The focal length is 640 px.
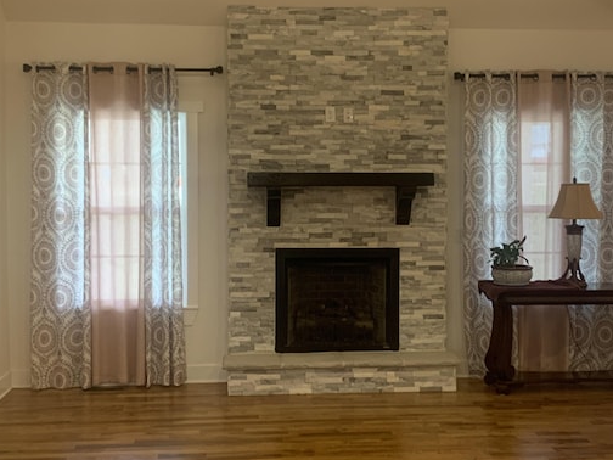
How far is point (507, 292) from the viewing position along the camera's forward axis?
4.38 metres

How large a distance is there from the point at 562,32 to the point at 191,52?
285 cm

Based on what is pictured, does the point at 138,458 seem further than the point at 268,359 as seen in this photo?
No

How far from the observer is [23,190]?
4.76 meters

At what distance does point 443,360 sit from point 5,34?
155 inches

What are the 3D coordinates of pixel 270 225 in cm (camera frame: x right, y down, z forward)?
(-26, -3, 470)

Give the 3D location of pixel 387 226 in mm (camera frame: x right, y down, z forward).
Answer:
(601, -22, 4766)

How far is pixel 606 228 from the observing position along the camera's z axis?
491 centimetres

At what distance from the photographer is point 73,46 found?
187 inches

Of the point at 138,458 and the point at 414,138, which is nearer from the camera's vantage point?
the point at 138,458

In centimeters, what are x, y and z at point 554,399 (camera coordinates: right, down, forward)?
(169, 116, 436)

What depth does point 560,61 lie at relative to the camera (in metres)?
4.95

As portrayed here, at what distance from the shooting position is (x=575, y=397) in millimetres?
4406

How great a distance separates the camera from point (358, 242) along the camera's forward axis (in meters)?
4.76

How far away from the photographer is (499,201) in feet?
16.0

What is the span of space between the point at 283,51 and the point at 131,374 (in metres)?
2.60

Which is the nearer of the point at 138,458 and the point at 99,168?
the point at 138,458

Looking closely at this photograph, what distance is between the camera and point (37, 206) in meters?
4.67

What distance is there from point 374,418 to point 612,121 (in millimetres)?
2912

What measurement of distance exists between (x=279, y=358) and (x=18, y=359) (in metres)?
1.92

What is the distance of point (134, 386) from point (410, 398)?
200 centimetres
